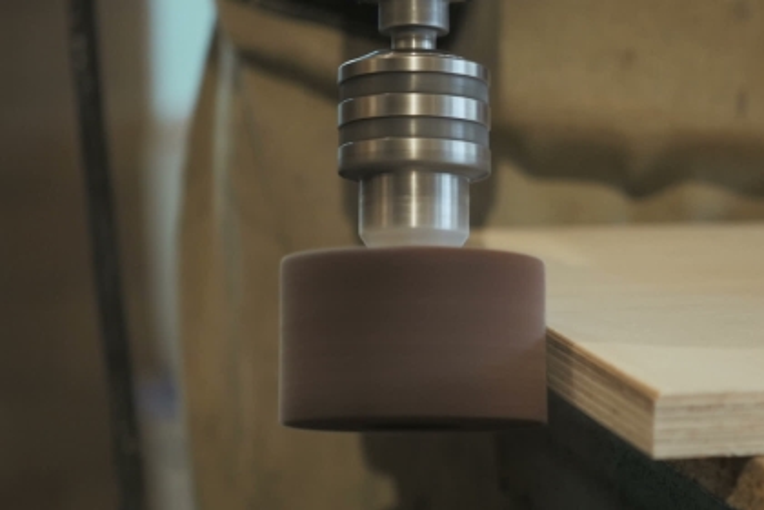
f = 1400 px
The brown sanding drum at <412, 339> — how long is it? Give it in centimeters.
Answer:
Approximately 7.2 centimeters.
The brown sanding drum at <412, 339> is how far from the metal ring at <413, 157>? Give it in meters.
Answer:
Approximately 0.057 meters.
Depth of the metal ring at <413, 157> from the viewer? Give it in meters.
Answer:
Approximately 0.408 meters.
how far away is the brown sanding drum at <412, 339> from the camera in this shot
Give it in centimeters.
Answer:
Approximately 38.5 centimeters.
